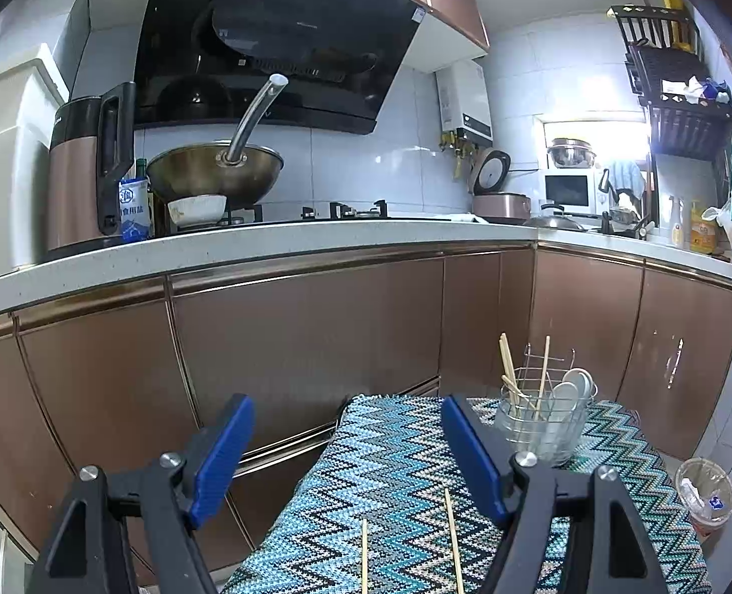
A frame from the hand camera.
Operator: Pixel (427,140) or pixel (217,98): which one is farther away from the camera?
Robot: pixel (427,140)
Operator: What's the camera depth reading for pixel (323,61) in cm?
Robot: 76
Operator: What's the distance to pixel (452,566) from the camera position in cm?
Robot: 23
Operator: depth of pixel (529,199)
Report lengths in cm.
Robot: 140
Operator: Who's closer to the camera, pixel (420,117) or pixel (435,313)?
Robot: pixel (435,313)
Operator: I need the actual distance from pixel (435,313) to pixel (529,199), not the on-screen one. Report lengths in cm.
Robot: 113
